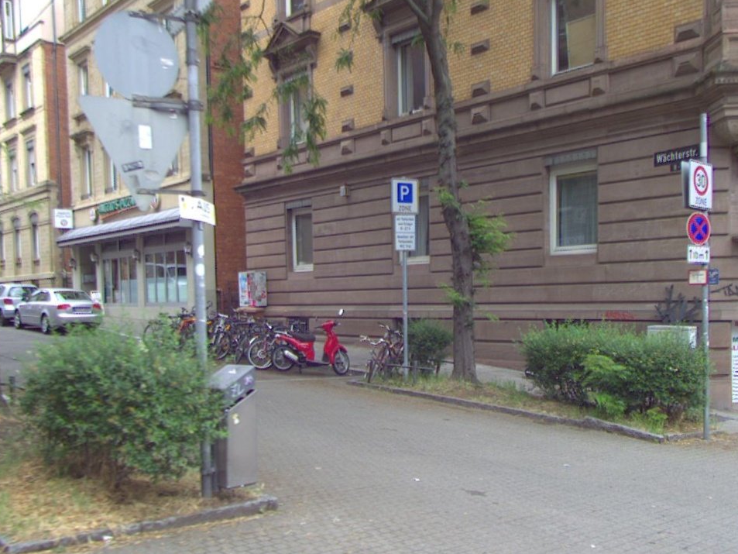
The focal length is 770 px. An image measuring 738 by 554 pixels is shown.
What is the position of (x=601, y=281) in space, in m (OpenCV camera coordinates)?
(4.53, 0.11, 15.41)

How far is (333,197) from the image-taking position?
2123 cm

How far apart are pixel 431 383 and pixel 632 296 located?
4558 mm

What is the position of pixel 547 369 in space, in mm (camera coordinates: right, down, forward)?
(2729, 1382, 11971)

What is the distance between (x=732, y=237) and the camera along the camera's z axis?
11.2 m

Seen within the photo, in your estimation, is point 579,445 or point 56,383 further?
point 579,445

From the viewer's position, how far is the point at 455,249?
44.0 feet

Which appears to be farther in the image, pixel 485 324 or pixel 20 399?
pixel 485 324

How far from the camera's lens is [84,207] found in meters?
33.2

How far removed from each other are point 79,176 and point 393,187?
24.4m

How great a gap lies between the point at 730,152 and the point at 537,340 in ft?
16.4

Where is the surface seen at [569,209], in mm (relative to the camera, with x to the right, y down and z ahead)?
(4209, -1349, 16691)

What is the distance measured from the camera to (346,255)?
2084 centimetres

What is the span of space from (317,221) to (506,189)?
21.1ft

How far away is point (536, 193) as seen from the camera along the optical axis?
650 inches

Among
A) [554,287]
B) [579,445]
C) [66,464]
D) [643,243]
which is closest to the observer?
[66,464]

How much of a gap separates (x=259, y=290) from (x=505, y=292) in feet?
29.1

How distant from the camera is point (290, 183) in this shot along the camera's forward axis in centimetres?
2252

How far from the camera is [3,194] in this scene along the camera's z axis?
308 inches

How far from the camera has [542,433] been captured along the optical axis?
32.2ft

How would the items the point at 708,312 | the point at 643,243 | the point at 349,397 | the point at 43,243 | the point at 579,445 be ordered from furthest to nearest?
the point at 43,243 > the point at 643,243 > the point at 708,312 > the point at 349,397 > the point at 579,445

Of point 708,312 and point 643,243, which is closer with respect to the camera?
point 708,312

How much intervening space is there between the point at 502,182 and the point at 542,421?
298 inches
